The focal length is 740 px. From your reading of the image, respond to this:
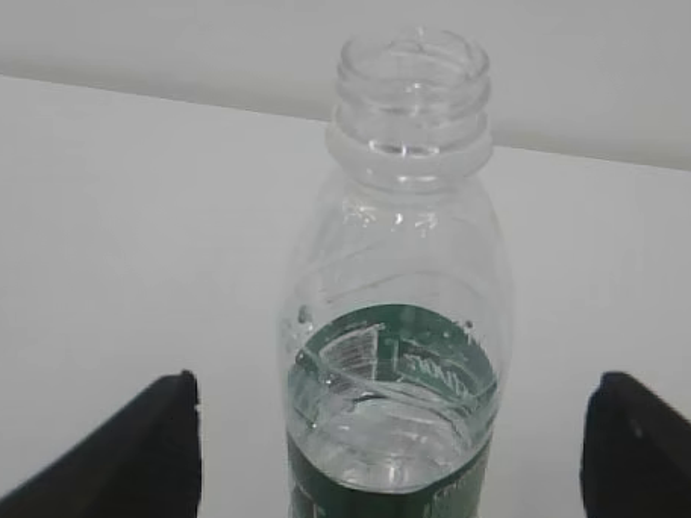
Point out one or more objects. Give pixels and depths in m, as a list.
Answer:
- bottle (399,367): 0.175 m

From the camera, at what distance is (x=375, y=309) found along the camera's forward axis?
0.174 metres

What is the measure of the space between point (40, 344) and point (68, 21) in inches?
10.36

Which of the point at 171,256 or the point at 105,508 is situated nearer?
the point at 105,508

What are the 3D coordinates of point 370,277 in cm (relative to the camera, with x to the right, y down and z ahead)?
(0.6, 0.4, 16.6)

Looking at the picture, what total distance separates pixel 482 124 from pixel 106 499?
1.345 ft

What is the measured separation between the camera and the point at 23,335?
32.8cm

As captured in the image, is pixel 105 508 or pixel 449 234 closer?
pixel 105 508

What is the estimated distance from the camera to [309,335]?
176 millimetres

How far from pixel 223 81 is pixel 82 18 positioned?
96 millimetres

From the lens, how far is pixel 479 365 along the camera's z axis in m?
0.179

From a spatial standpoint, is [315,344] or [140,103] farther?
[140,103]

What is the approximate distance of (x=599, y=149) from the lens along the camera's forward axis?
1.517 feet

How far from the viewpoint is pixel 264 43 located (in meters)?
0.472

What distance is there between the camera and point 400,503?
0.592ft

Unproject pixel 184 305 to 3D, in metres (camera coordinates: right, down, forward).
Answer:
(-0.073, 0.021, 0.343)

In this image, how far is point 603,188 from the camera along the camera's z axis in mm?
418

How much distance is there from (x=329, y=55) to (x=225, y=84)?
0.078m
